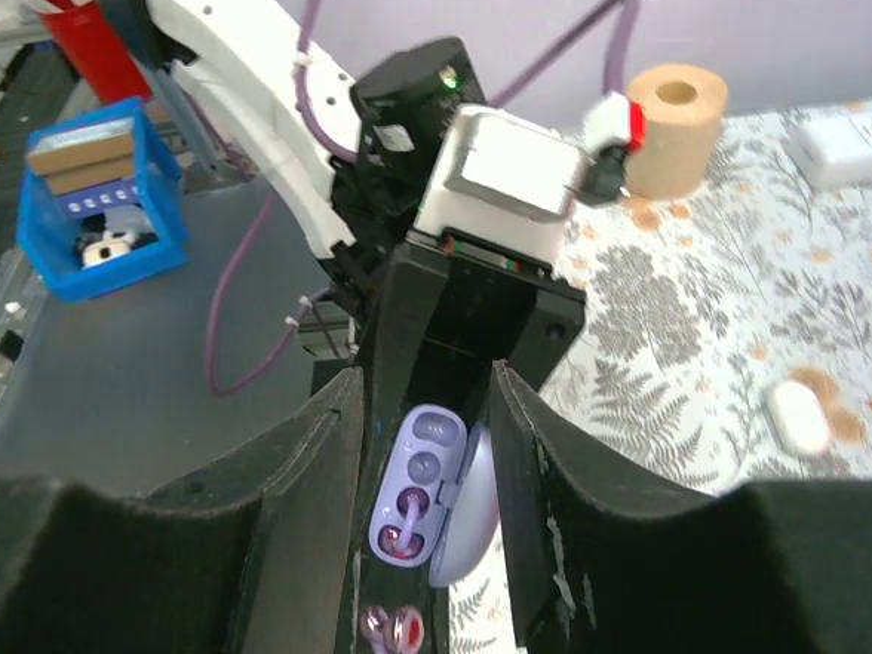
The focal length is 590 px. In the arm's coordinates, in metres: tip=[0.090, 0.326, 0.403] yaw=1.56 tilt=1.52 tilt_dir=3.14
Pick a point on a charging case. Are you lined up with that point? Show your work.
Charging case: at (456, 527)
Going straight down, the gripper lands at: (461, 486)
Error right in the image ≈ -0.003 m
Error up in the image ≈ -0.013 m
Image right, in the arm's axes = (cos(yaw), sin(yaw)) = (cos(1.56), sin(1.56)) = (0.011, 1.000)
Image up, in the arm's axes = (-sin(yaw), cos(yaw)) = (-1.000, 0.011)
Move = error right × image right + error up × image up = -0.003 × (0.011, 1.000) + (-0.013) × (-1.000, 0.011) = (0.013, -0.003) m
Target = tip + move = (0.090, 0.326) + (0.013, -0.003) = (0.103, 0.323) m
Distance to move = √(0.013² + (-0.003)²) = 0.013 m
Lined up (within 0.02 m)? 0.013 < 0.02, so yes
